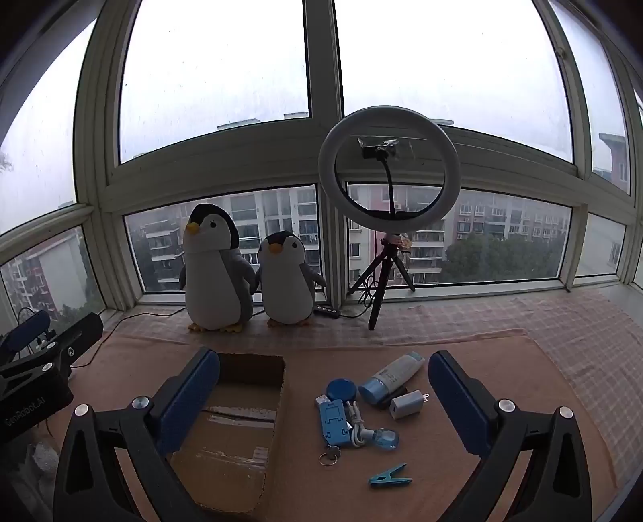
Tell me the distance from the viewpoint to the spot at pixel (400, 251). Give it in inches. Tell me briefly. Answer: 20.8 inches.
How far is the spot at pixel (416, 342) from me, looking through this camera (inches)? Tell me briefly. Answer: 19.4 inches or so.
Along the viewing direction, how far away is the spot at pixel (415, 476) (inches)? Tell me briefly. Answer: Approximately 9.1 inches.
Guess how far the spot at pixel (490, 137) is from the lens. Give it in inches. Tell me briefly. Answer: Looks like 18.2 inches.
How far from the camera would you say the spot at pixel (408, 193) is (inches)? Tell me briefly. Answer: 22.5 inches, roughly.
